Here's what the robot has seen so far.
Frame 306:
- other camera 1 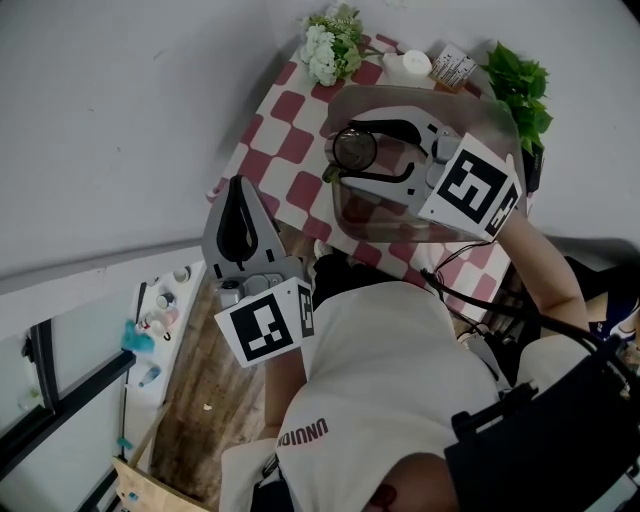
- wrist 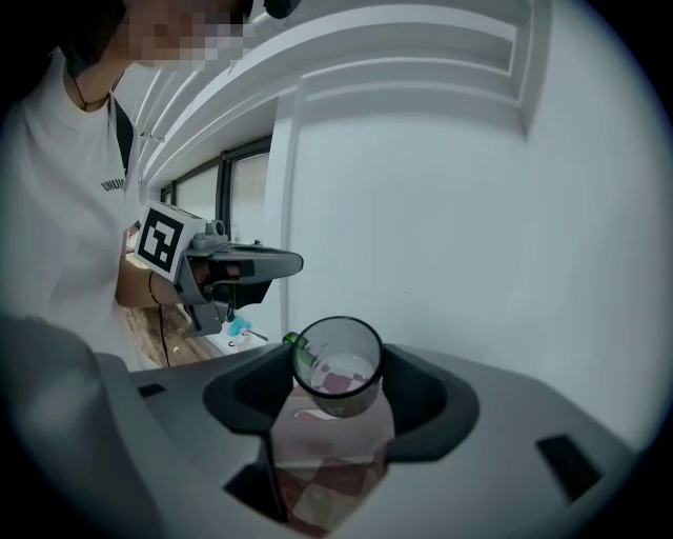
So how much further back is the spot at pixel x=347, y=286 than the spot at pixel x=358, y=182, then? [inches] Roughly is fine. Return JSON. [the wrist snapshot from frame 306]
{"answer_in": 4}
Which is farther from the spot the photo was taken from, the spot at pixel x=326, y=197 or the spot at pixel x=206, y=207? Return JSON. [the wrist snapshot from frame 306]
{"answer": "spot at pixel x=206, y=207"}
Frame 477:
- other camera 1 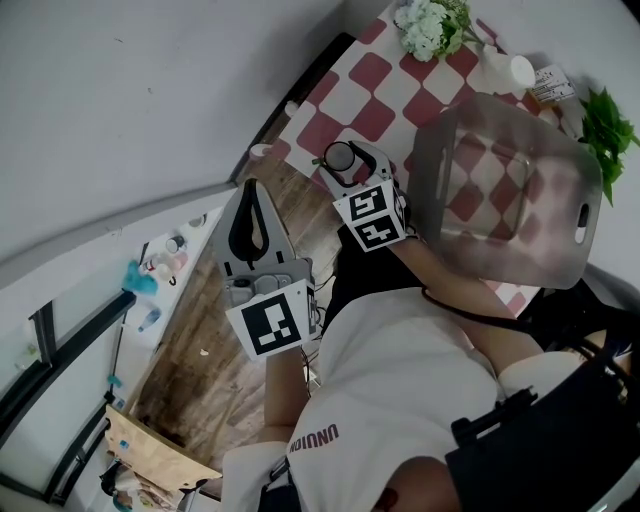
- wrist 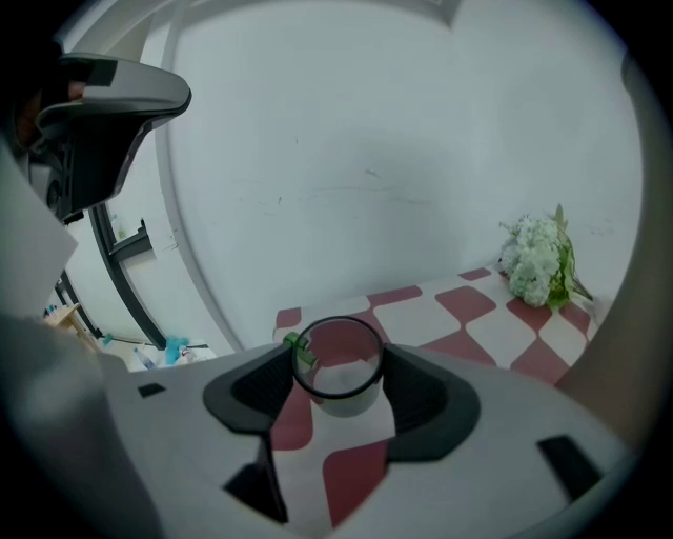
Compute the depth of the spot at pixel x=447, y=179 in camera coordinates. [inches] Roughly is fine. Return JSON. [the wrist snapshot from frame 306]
{"answer_in": 16}
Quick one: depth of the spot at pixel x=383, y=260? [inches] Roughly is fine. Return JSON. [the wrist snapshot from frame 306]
{"answer_in": 22}
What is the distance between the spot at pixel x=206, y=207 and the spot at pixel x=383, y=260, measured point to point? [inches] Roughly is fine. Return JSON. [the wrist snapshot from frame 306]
{"answer_in": 68}
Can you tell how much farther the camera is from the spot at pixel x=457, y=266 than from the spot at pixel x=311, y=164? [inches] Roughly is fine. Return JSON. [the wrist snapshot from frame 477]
{"answer_in": 8}
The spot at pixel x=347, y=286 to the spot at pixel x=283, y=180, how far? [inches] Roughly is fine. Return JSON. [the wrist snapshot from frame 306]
{"answer_in": 20}
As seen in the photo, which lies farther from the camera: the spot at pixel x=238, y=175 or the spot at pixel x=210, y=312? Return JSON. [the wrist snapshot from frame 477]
{"answer": "spot at pixel x=210, y=312"}
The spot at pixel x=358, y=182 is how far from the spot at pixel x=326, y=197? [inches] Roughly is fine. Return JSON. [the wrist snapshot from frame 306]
{"answer_in": 5}
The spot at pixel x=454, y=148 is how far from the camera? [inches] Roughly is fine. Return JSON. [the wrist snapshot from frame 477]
{"answer_in": 14}
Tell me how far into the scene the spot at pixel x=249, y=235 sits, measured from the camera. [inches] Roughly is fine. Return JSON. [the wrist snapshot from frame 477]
{"answer_in": 15}
